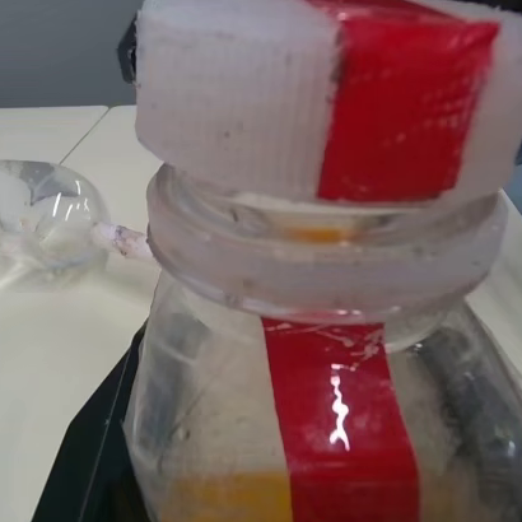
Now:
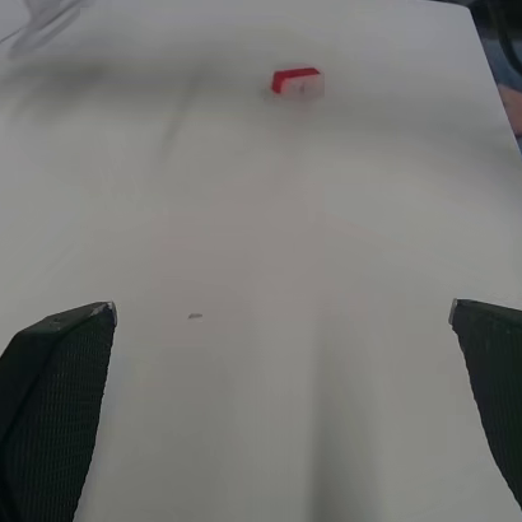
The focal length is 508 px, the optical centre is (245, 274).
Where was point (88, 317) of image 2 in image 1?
on the gripper
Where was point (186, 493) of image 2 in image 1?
out of view
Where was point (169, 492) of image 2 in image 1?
out of view
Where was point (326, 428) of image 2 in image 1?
out of view
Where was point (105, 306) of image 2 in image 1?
on the gripper
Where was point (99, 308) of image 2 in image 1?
on the gripper
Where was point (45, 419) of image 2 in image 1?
on the gripper
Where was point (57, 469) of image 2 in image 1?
on the gripper
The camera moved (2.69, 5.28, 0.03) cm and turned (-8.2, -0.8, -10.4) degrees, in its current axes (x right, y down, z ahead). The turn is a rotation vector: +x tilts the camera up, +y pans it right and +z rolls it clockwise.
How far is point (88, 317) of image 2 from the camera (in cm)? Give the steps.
Match in image 1: it moves with the camera, so can't triangulate
Estimated depth ≈ 8.9 cm
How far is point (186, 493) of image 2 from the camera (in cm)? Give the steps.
Match in image 1: out of view, so can't triangulate
Estimated depth ≈ 15.3 cm
